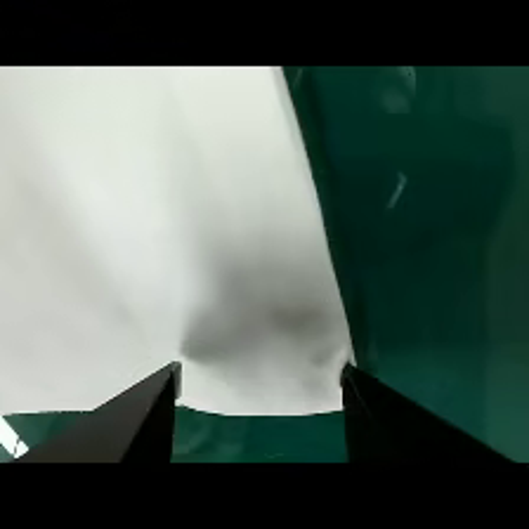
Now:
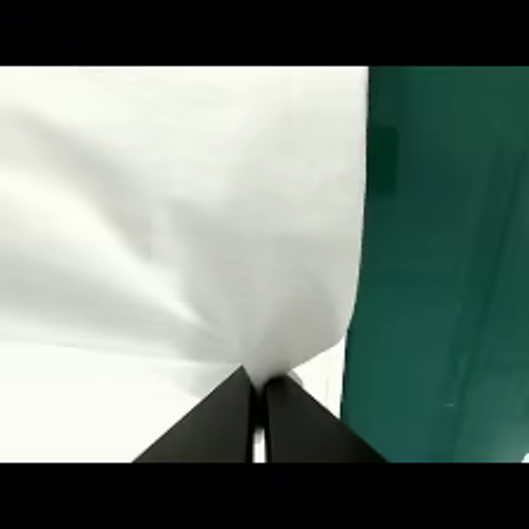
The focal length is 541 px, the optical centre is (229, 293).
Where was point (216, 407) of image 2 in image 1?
on the gripper
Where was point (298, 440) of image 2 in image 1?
on the gripper
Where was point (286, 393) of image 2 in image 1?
on the gripper
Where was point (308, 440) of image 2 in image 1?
on the gripper
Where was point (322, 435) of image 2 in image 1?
on the gripper
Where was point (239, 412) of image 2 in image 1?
on the gripper
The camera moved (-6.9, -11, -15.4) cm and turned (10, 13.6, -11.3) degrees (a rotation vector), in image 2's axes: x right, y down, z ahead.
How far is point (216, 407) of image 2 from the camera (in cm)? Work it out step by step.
Match in image 1: it moves with the camera, so can't triangulate
Depth by eye: about 12.9 cm
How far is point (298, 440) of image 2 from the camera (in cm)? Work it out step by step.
Match in image 1: it moves with the camera, so can't triangulate
Depth by eye: about 11.2 cm
